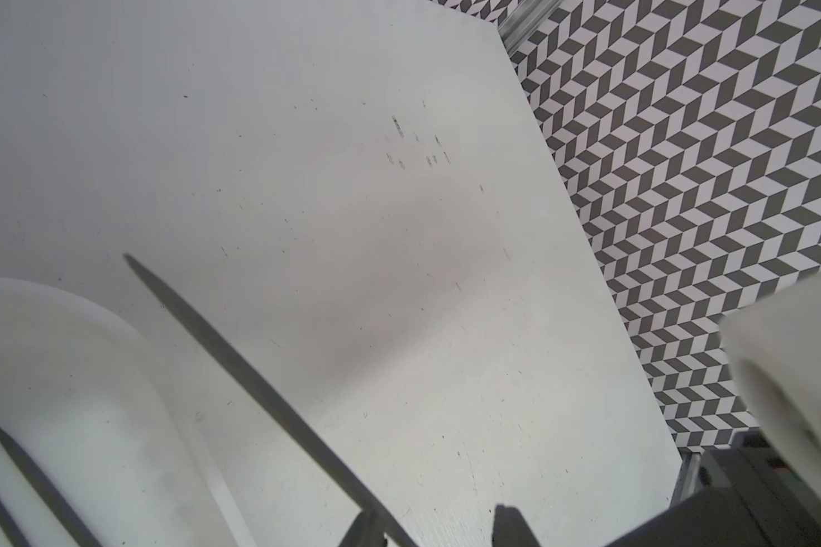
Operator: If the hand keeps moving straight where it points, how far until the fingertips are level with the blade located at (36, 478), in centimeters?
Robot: Close to 4.8 cm.
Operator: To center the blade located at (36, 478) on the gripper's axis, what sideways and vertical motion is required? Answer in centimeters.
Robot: Move the gripper 16.0 cm to the left and 4.9 cm down.
